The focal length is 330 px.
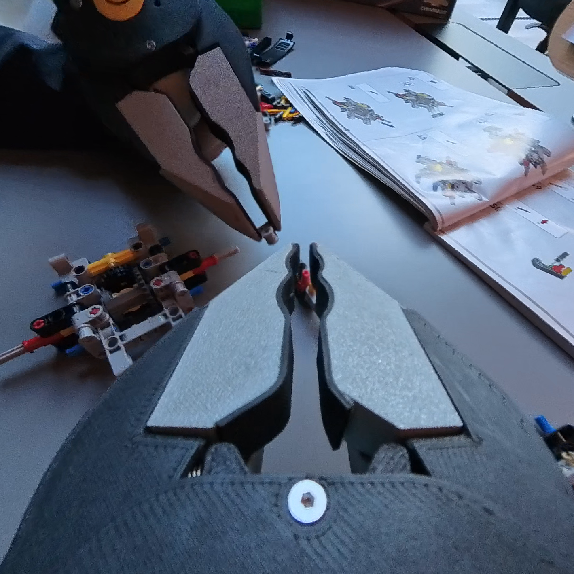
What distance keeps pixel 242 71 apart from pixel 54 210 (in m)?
0.17

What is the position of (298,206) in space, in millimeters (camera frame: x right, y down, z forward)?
(11, -66, 260)

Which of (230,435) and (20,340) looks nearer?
(230,435)

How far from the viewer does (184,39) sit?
17.4 centimetres

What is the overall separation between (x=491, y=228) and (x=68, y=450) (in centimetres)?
28.5

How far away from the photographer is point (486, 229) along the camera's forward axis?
0.25 m

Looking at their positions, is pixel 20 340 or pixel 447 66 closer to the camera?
pixel 20 340

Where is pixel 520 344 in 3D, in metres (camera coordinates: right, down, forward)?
(0.146, 0.035, 0.195)

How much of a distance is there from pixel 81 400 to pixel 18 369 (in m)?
0.04

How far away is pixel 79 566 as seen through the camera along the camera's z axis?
4.6 cm

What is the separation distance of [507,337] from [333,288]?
15.8cm

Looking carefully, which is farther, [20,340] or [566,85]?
[566,85]

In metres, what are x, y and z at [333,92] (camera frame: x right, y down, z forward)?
(0.056, -0.230, 0.372)

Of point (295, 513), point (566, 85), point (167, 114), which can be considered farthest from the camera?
point (566, 85)

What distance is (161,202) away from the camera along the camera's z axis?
258 millimetres

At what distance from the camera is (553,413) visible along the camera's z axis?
171 mm

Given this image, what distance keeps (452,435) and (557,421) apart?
16.2 centimetres

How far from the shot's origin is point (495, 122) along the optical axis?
1.028 feet

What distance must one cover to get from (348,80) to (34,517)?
47.1cm

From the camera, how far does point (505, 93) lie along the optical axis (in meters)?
0.41

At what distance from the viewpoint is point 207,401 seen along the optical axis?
7.1 centimetres

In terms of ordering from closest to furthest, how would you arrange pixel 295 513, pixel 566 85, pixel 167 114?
pixel 295 513 → pixel 167 114 → pixel 566 85

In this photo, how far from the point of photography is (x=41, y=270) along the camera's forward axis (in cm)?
21.7
